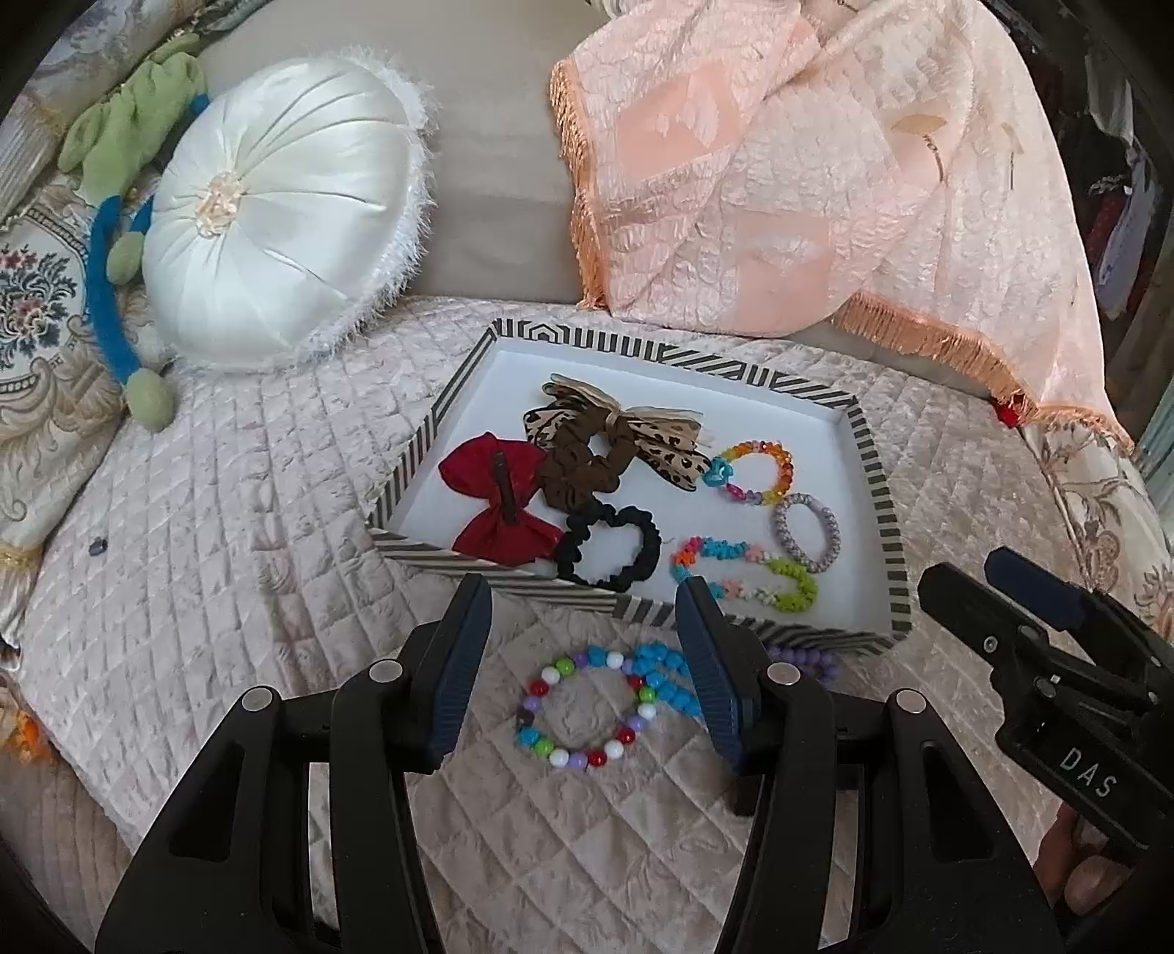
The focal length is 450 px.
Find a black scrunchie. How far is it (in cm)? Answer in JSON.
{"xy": [569, 555], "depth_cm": 25.9}
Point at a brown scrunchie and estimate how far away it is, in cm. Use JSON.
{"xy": [572, 475], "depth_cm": 28.4}
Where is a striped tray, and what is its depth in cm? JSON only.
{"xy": [862, 607], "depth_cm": 25.4}
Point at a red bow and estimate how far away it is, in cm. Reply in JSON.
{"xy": [499, 472], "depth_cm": 28.0}
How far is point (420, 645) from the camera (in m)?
0.09
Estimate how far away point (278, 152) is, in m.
0.27
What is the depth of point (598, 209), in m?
0.38
